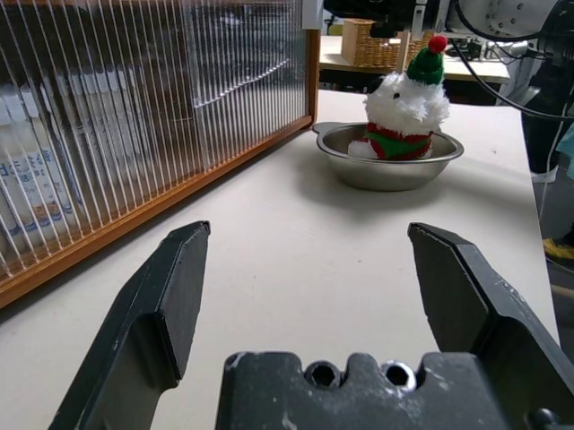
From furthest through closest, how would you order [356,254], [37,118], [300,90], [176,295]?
[300,90]
[356,254]
[37,118]
[176,295]

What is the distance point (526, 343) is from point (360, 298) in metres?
0.15

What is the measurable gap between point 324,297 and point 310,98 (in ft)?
1.18

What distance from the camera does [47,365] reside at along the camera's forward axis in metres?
0.17

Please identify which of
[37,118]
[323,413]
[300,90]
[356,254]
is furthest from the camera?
[300,90]

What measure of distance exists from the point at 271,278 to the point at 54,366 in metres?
0.13

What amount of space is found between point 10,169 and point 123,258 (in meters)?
0.09

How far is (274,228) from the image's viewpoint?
0.29 metres

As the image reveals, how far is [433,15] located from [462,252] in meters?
0.33

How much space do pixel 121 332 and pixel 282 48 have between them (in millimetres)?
404

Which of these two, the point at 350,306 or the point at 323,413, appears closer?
the point at 323,413

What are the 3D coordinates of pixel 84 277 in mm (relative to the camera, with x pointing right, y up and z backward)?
(-131, -40, -226)

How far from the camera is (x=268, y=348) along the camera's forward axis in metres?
0.18

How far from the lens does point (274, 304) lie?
0.21 meters

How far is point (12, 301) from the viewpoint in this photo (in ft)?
0.67

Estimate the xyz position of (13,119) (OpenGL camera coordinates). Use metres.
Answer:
(-0.151, 0.053, -0.190)

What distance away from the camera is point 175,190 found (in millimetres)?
310

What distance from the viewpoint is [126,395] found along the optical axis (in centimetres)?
6.3

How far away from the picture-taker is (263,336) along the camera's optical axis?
7.50 inches

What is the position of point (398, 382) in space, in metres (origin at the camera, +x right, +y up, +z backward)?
(0.020, -0.030, -0.061)

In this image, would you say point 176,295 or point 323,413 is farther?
point 176,295

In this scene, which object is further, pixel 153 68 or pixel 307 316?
pixel 153 68

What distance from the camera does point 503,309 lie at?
0.07 m
